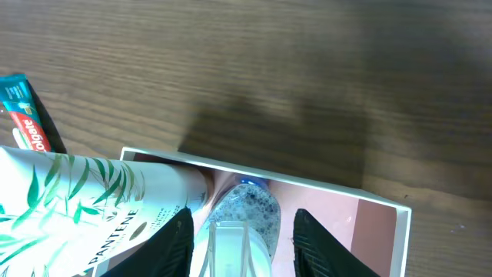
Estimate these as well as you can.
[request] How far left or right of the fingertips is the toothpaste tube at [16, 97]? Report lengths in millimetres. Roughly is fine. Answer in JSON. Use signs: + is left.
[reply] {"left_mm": 264}
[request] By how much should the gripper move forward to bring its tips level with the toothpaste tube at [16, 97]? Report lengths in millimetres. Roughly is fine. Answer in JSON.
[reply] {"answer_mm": 205}
